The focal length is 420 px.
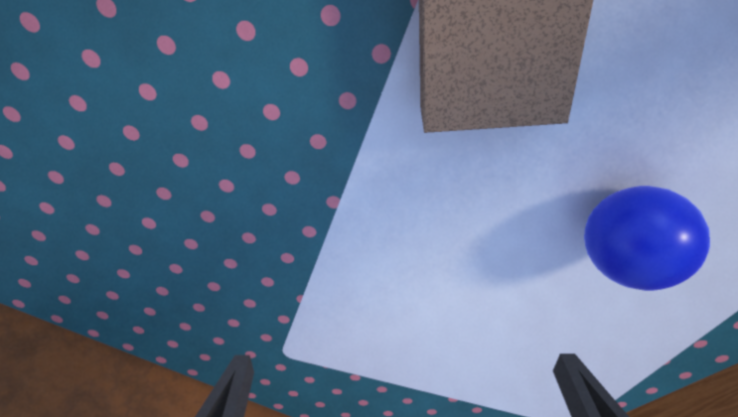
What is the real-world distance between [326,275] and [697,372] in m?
0.371

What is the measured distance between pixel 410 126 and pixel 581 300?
0.715 ft

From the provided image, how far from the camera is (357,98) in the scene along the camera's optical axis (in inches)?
10.30

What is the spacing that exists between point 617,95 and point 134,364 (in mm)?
579

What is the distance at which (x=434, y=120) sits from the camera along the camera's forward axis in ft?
0.757

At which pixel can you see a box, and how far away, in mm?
(501, 49), 208 mm

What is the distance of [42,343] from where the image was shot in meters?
0.476

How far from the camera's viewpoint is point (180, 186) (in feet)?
1.001

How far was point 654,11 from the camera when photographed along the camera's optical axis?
0.228 meters

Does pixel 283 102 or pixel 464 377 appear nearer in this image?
pixel 283 102

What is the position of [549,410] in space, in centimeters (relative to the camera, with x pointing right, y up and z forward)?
(19.6, -22.0, 46.0)

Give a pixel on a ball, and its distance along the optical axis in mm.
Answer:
(647,238), 245 mm

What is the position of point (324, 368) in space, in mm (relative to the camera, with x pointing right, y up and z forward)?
(-46, -166, 432)

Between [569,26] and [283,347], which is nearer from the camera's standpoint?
[569,26]

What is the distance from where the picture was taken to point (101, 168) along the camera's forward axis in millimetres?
298

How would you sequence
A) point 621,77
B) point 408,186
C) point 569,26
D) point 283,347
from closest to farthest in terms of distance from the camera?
point 569,26 → point 621,77 → point 408,186 → point 283,347

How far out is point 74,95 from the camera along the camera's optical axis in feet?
0.876

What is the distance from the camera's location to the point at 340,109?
266mm

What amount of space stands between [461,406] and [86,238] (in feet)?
1.324
